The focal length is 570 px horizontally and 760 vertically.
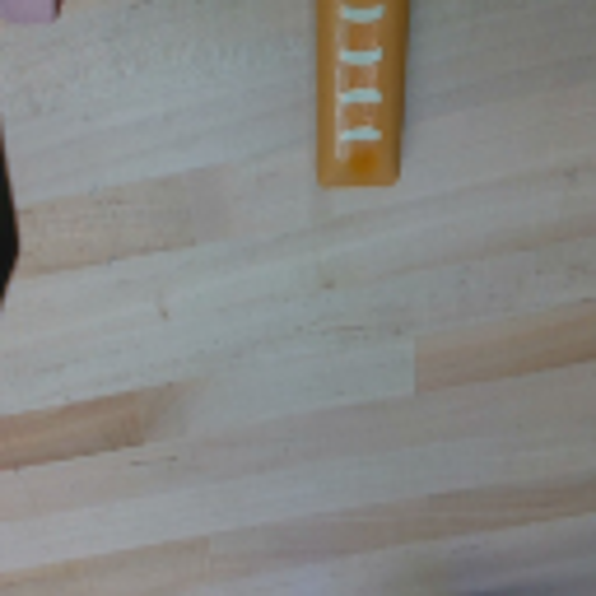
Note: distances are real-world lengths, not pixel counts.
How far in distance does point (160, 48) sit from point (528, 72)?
0.205 metres

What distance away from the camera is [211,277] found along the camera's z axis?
1.208 feet

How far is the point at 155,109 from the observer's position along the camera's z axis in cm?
33.2

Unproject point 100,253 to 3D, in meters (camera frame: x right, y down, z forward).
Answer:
(-0.125, -0.020, 0.362)

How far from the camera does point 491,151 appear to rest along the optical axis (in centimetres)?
34.1

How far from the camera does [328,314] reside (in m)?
0.378

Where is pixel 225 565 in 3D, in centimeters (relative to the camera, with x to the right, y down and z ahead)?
(-5.7, 15.9, 45.5)

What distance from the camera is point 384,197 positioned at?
1.154 feet

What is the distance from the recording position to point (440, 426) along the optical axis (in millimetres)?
409

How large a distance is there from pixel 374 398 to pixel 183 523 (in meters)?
0.164

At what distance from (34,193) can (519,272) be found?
30.1 cm

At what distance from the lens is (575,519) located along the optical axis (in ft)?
1.442

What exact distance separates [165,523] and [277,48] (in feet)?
0.904

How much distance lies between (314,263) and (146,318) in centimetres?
11.4

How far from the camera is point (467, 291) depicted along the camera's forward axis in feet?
1.222

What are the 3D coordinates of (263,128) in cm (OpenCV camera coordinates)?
(-2.1, -7.4, 33.6)

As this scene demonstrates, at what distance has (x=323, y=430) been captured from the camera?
410 millimetres

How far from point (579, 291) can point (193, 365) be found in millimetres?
255
